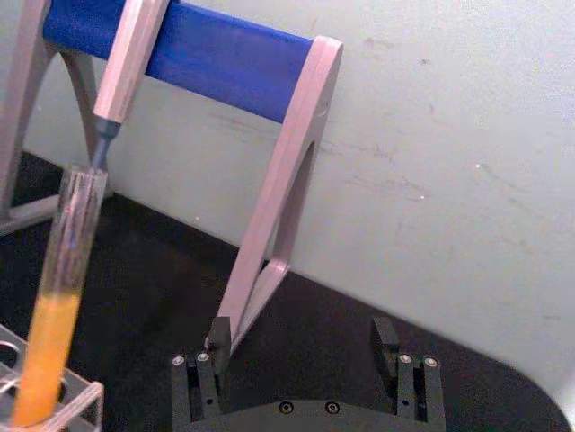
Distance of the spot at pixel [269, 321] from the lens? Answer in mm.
around 372 mm

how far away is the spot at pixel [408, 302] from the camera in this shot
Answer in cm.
around 43.7 cm

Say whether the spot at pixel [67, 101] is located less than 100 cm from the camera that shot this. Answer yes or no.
yes

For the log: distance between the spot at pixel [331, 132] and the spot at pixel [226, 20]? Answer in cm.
around 16.5 cm

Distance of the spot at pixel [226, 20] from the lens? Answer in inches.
around 11.3 in

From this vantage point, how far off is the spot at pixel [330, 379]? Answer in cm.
around 32.6 cm

